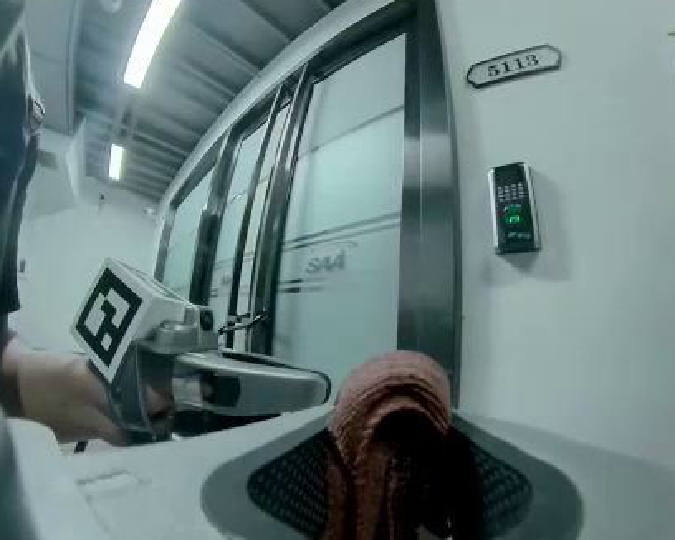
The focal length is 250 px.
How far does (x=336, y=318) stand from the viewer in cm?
77.2

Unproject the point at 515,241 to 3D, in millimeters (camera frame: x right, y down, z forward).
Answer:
(320, -58, 381)

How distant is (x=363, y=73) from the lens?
1.01 meters

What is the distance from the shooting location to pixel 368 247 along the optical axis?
744mm

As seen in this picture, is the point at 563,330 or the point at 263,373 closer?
the point at 263,373

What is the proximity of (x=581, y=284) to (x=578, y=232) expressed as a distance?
0.10 metres

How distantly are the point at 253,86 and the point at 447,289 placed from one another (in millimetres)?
2519

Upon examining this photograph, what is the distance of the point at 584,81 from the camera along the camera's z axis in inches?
12.83

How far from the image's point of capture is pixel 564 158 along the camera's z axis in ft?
1.16

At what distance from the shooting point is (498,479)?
4.7cm

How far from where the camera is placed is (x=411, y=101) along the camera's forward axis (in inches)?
28.63

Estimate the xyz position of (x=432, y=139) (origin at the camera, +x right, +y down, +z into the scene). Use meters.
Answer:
(0.224, -0.329, 0.555)

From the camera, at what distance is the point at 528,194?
37.5 cm

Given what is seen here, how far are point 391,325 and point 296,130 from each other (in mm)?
1102

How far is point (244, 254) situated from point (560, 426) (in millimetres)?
1265

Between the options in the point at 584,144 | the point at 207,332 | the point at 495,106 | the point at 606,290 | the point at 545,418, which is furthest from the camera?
the point at 495,106

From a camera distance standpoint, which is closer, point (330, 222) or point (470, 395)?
point (470, 395)

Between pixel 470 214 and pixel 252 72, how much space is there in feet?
8.53

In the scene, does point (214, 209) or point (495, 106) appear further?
point (214, 209)

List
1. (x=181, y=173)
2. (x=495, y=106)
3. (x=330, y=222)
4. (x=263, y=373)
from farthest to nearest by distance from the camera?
(x=181, y=173) → (x=330, y=222) → (x=495, y=106) → (x=263, y=373)

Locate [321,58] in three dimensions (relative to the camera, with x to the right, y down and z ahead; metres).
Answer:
(-0.145, -1.226, 1.251)

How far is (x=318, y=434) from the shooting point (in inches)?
2.95

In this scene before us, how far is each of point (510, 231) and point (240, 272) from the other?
108.8 cm
